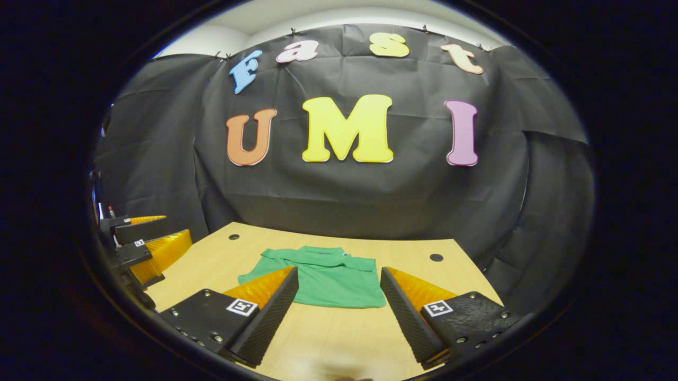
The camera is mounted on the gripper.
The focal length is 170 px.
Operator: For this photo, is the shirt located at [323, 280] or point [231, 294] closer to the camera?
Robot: point [231, 294]
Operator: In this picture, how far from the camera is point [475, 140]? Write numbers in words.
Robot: fifty-two centimetres
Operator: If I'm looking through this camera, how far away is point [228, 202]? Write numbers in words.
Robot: eighty-two centimetres
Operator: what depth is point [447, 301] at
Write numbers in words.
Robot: six centimetres
